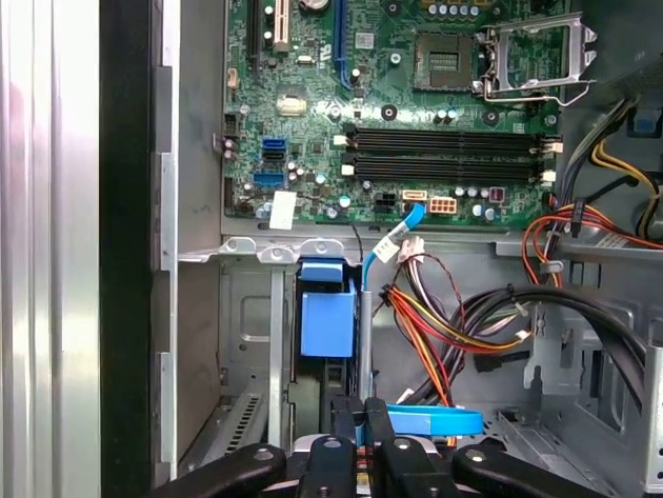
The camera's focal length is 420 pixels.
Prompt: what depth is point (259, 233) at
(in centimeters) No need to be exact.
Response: About 33 cm.

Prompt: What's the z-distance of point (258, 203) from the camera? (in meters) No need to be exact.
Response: About 0.31 m.

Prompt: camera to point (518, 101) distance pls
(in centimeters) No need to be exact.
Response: About 30 cm.

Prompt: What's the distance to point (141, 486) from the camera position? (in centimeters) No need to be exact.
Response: About 16 cm.

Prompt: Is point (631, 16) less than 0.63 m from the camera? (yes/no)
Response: Yes.

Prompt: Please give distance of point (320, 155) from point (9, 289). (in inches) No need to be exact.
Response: About 11 in.

